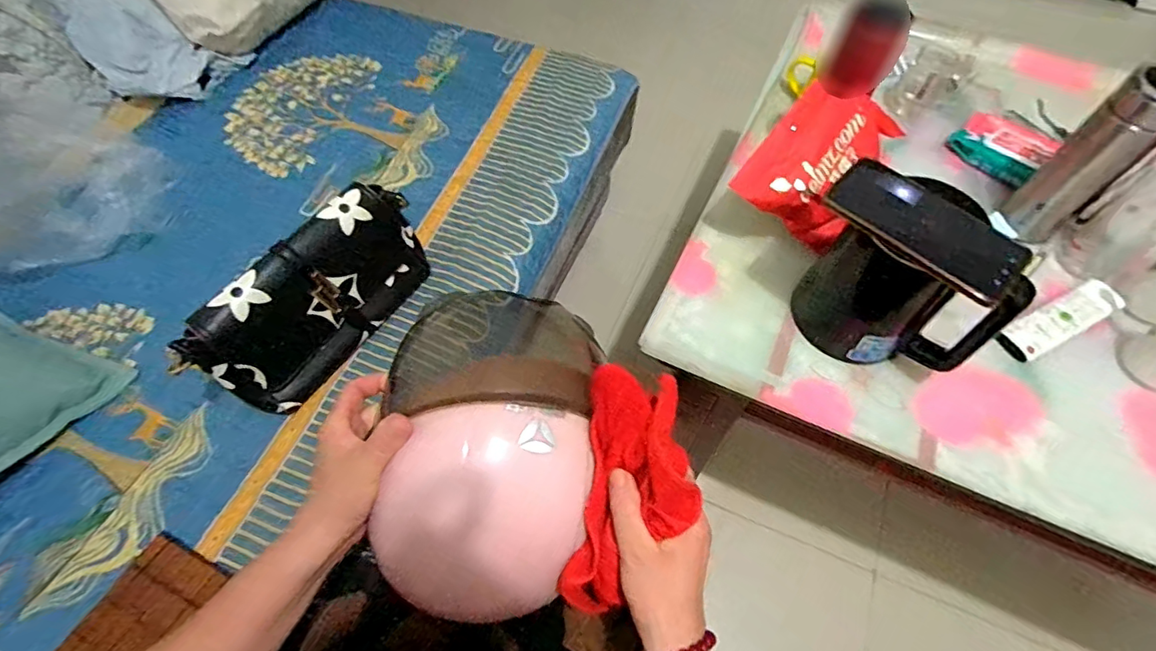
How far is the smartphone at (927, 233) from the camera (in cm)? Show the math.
Opposite edges: (838, 180), (1014, 283)
True size parallel to the image plane ≈ 18.2 cm
Size in the image = √((1014 − 838)² + (283 − 180)²) = 204 px
Focal length ≈ 530 px
Depth = focal length × true size / size in the image = 530 × 18.2 / 204 = 47.3 cm
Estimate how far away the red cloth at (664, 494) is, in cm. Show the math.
Opposite edges: (660, 375), (622, 605)
True size parallel to the image plane ≈ 16.9 cm
Size in the image = √((660 − 622)² + (605 − 375)²) = 233 px
Depth = focal length × true size / size in the image = 530 × 16.9 / 233 = 38.4 cm
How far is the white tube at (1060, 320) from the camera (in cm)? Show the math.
Opposite edges: (1006, 351), (1114, 290)
True size parallel to the image plane ≈ 14.3 cm
Size in the image = √((1114 − 1006)² + (351 − 290)²) = 124 px
Depth = focal length × true size / size in the image = 530 × 14.3 / 124 = 61.1 cm
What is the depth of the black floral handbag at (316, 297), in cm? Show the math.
Opposite edges: (405, 199), (219, 385)
True size parallel to the image plane ≈ 31.2 cm
Size in the image = √((405 − 219)² + (385 − 199)²) = 263 px
Depth = focal length × true size / size in the image = 530 × 31.2 / 263 = 62.9 cm
